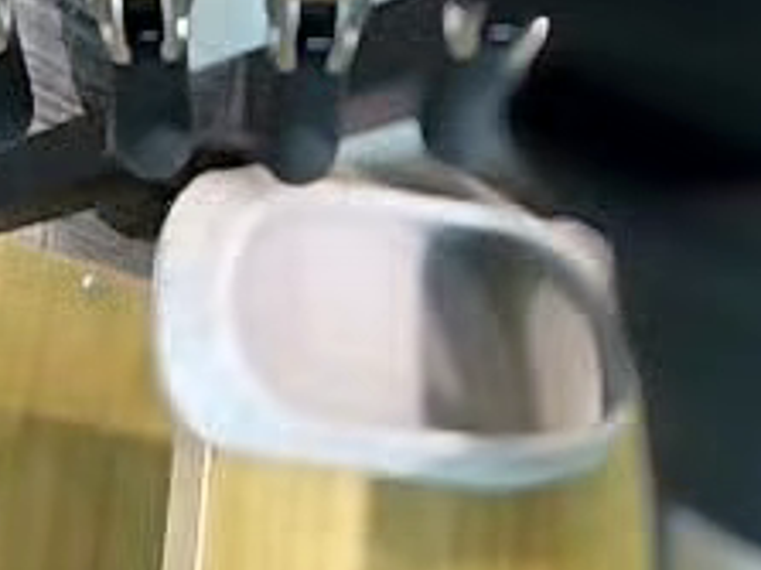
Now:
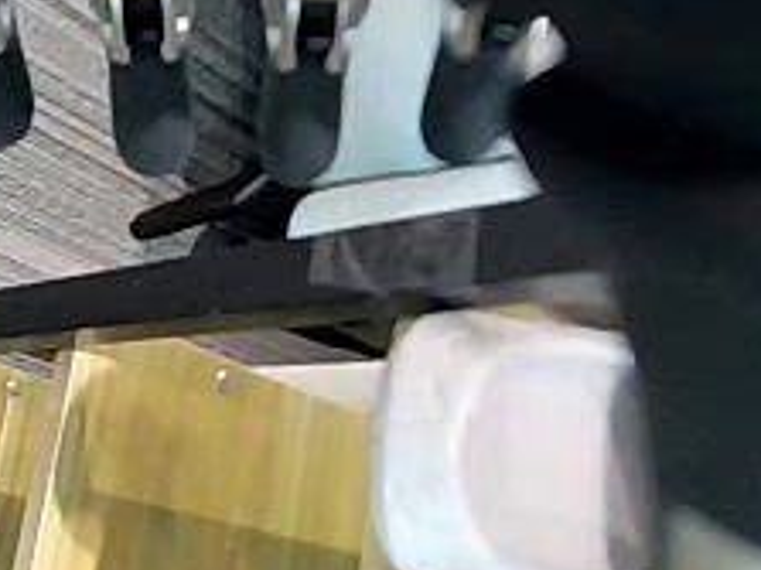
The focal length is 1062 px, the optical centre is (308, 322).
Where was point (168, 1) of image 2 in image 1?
on the gripper
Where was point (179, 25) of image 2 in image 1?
on the gripper
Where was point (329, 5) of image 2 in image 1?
on the gripper
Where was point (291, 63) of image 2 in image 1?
on the gripper
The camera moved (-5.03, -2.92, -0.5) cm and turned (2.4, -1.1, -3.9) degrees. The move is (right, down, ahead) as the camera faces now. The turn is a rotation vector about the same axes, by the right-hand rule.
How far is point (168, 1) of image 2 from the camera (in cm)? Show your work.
Match in image 1: it moves with the camera, so can't triangulate
Depth: about 16.8 cm
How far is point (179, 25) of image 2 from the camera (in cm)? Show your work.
Match in image 1: it moves with the camera, so can't triangulate
Depth: about 17.5 cm
